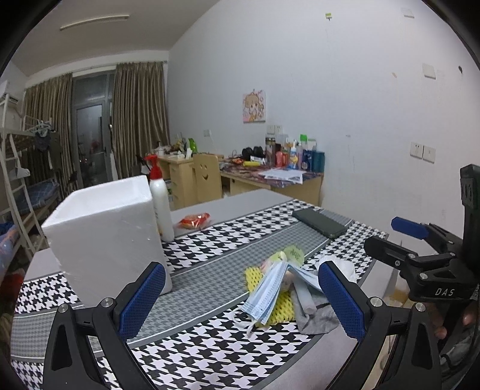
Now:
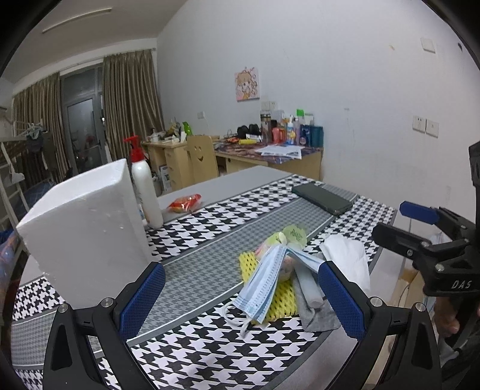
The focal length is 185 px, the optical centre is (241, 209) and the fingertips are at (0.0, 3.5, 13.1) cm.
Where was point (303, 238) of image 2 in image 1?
[301, 257]
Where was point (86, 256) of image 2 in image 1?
[112, 262]
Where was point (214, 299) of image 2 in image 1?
[223, 306]
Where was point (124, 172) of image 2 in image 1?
[149, 191]
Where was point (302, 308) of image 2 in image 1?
[298, 314]
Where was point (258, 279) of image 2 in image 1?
[263, 288]
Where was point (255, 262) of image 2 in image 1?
[260, 276]
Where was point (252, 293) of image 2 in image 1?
[258, 299]
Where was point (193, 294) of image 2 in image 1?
[204, 301]
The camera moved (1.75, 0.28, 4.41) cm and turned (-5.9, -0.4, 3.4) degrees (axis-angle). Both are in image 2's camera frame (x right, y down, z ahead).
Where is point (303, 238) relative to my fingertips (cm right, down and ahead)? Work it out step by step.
In image 1: (301, 257)
Lens distortion: small
With the camera's turn undone = (301, 257) rotated by (5.9, 0.4, -3.4) degrees = (303, 234)
Shift in y = 234 − 238 = -4 px, too small to triangulate
Depth ≈ 25.3 cm
Right of the camera ≈ 9.0 cm
Down from the camera ≈ 4.1 cm
From the fingertips = (right, down, depth) − fingertips = (9.0, 4.1, 25.3) − (0.0, 3.5, 13.1) = (9.0, 0.6, 12.2) cm
If I closed now, would that point be between the fingertips? no
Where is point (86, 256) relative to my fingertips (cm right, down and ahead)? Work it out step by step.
In image 1: (112, 262)
Lens distortion: too large to triangulate
Depth ≈ 15.5 cm
Right of the camera ≈ -18.1 cm
Down from the camera ≈ 5.5 cm
From the fingertips = (right, down, depth) − fingertips = (-18.1, 5.5, 15.5) − (0.0, 3.5, 13.1) = (-18.1, 2.0, 2.4) cm
If I closed now, would that point be between the fingertips? no
